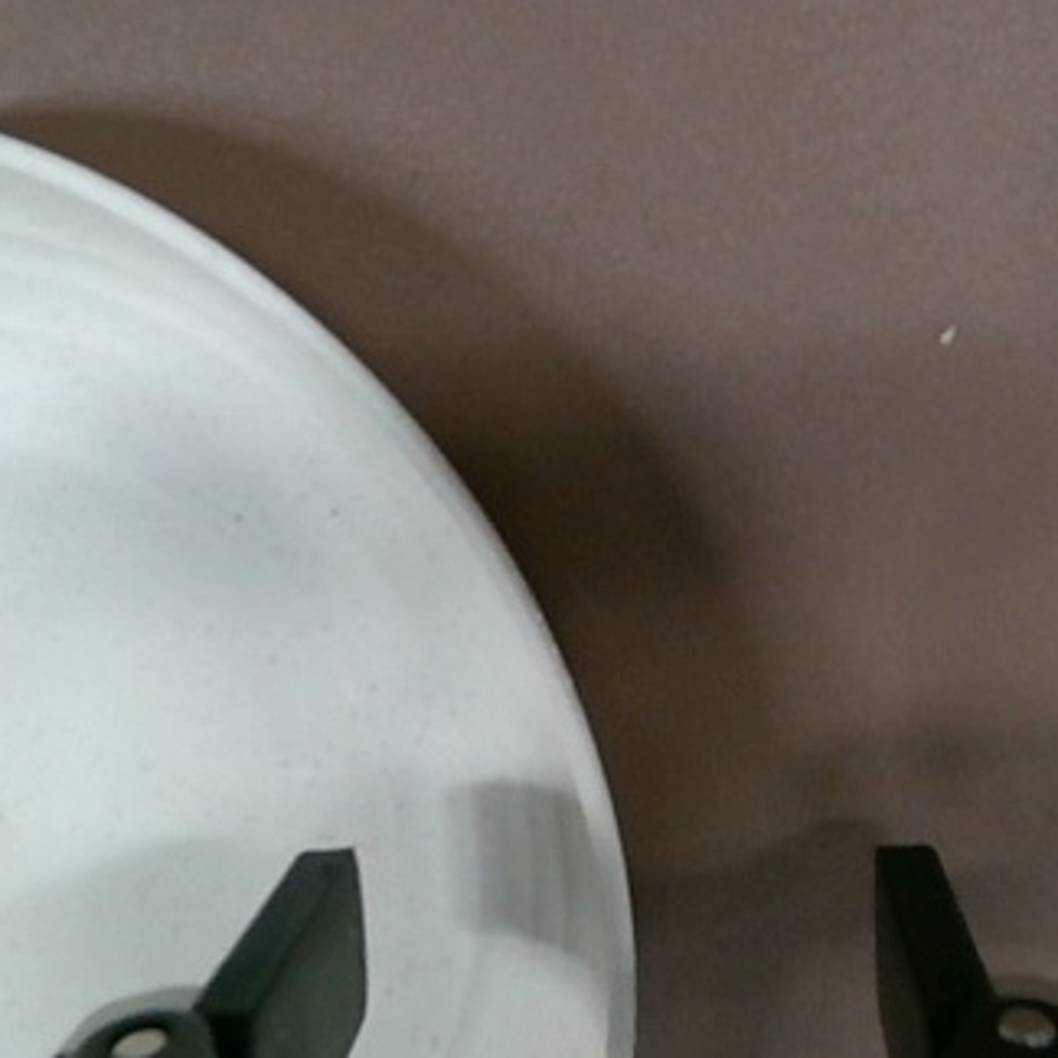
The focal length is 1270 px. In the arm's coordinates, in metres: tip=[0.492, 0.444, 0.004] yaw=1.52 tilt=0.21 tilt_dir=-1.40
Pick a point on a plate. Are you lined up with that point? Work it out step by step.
Plate: at (73, 599)
Going straight down, the gripper lands at: (617, 899)
Gap right in the picture ≈ -0.075 m
Gap up in the picture ≈ 0.037 m
Picture right, in the arm's axes = (cos(yaw), sin(yaw)) = (cos(1.52), sin(1.52)) = (0.051, 0.999)
Picture up, in the arm's axes = (-sin(yaw), cos(yaw)) = (-0.999, 0.051)
Move = gap right · picture right + gap up · picture up = -0.075 · (0.051, 0.999) + 0.037 · (-0.999, 0.051) = (-0.041, -0.073) m
New position = tip + move = (0.492, 0.444) + (-0.041, -0.073) = (0.451, 0.371) m
Distance to move = √((-0.041)² + (-0.073)²) = 0.084 m
Lined up (within 0.02 m)? 0.084 ≥ 0.02, so no
